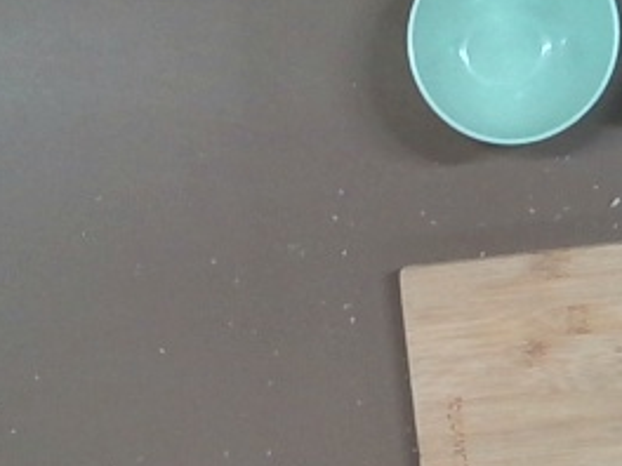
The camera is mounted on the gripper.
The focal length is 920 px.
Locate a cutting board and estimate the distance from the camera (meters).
<609, 420>, 0.58 metres

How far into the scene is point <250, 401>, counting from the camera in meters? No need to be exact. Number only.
0.61

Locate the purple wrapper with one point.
not in the image

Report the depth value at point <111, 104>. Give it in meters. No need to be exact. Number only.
0.61

